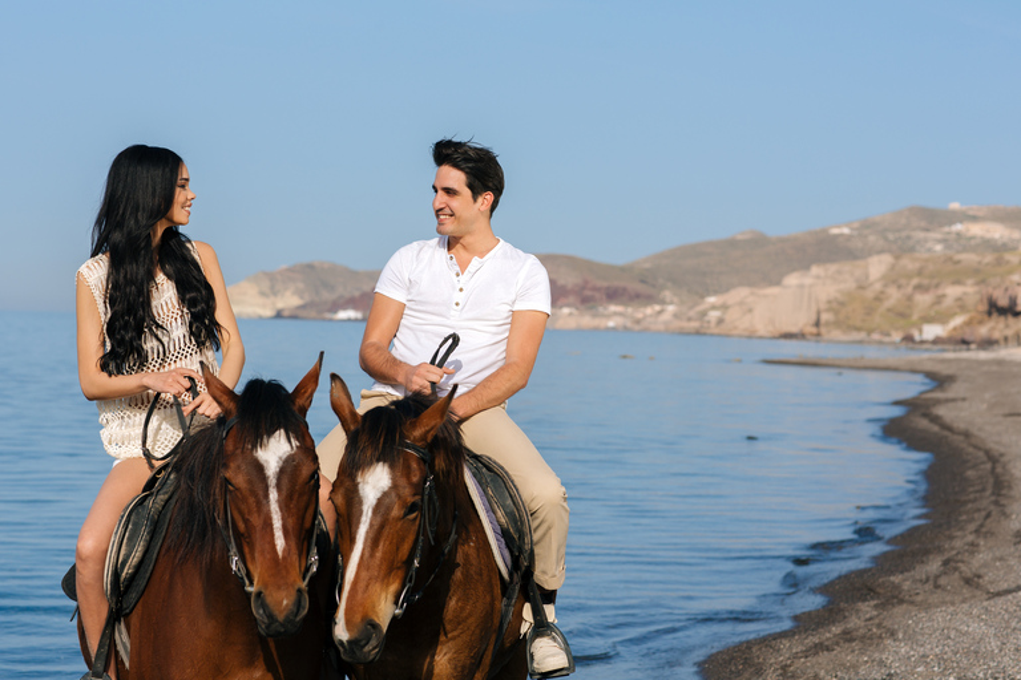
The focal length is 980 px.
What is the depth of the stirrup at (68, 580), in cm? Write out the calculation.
Edge pixels: (73, 563), (74, 601)
Real span ≈ 19.4 cm
Span in pixels = √((74 − 73)² + (601 − 563)²) = 38 px
Distance = focal length × real span ÷ span in pixels = 980 × 19.4 ÷ 38 = 500.3 cm
